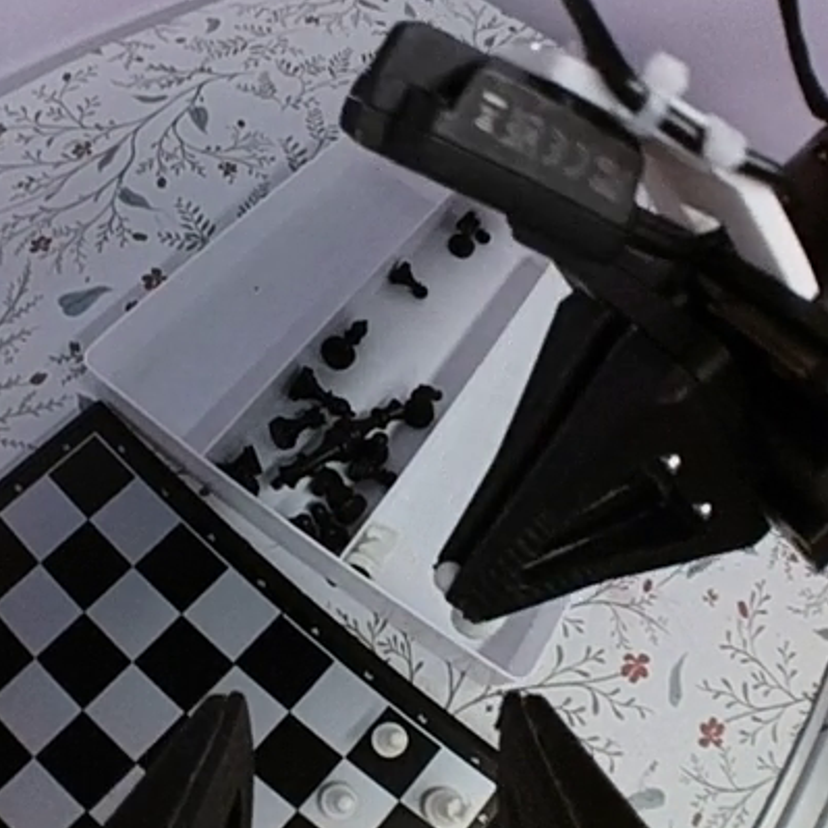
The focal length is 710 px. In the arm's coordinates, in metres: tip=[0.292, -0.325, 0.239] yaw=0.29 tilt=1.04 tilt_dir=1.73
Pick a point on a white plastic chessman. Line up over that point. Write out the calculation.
White plastic chessman: at (387, 739)
Going straight down, the gripper lands at: (266, 757)
Error right in the picture ≈ 0.052 m
Error up in the picture ≈ 0.010 m
Picture right, in the arm's axes = (cos(yaw), sin(yaw)) = (cos(0.29), sin(0.29)) = (0.958, 0.286)
Picture up, in the arm's axes = (-sin(yaw), cos(yaw)) = (-0.286, 0.958)
Move = error right · picture right + error up · picture up = 0.052 · (0.958, 0.286) + 0.010 · (-0.286, 0.958) = (0.047, 0.024) m
New position = tip + move = (0.292, -0.325) + (0.047, 0.024) = (0.339, -0.301) m
Length of the move = √(0.047² + 0.024²) = 0.053 m
Lined up to begin with (within 0.02 m)? 0.053 ≥ 0.02, so no
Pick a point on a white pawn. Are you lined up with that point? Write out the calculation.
White pawn: at (335, 797)
Going straight down, the gripper lands at: (266, 757)
Error right in the picture ≈ 0.029 m
Error up in the picture ≈ -0.017 m
Picture right, in the arm's axes = (cos(yaw), sin(yaw)) = (cos(0.29), sin(0.29)) = (0.958, 0.286)
Picture up, in the arm's axes = (-sin(yaw), cos(yaw)) = (-0.286, 0.958)
Move = error right · picture right + error up · picture up = 0.029 · (0.958, 0.286) + (-0.017) · (-0.286, 0.958) = (0.033, -0.008) m
New position = tip + move = (0.292, -0.325) + (0.033, -0.008) = (0.325, -0.333) m
Length of the move = √(0.033² + (-0.008)²) = 0.034 m
Lined up (within 0.02 m)? 0.034 ≥ 0.02, so no
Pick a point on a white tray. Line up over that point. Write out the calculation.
White tray: at (198, 366)
Going straight down, the gripper lands at: (266, 757)
Error right in the picture ≈ -0.049 m
Error up in the picture ≈ 0.199 m
Picture right, in the arm's axes = (cos(yaw), sin(yaw)) = (cos(0.29), sin(0.29)) = (0.958, 0.286)
Picture up, in the arm's axes = (-sin(yaw), cos(yaw)) = (-0.286, 0.958)
Move = error right · picture right + error up · picture up = -0.049 · (0.958, 0.286) + 0.199 · (-0.286, 0.958) = (-0.104, 0.177) m
New position = tip + move = (0.292, -0.325) + (-0.104, 0.177) = (0.188, -0.148) m
Length of the move = √((-0.104)² + 0.177²) = 0.205 m
Lined up to begin with (within 0.02 m)? 0.205 ≥ 0.02, so no
